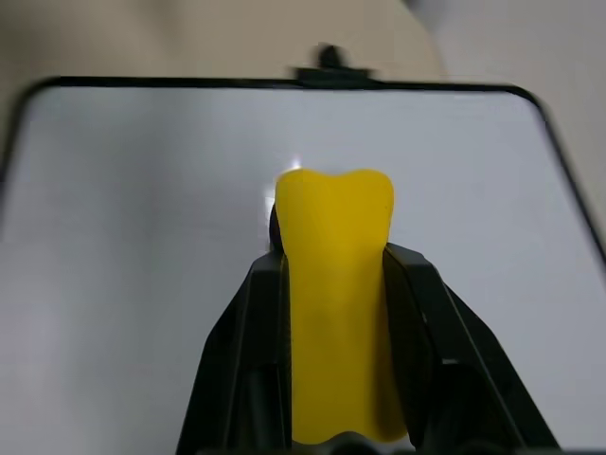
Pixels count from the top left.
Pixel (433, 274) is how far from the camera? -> 8 cm.
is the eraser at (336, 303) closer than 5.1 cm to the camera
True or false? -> False.
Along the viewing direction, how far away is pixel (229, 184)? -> 12 cm.
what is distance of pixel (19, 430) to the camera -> 9 cm.
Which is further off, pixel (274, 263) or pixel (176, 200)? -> Pixel (176, 200).
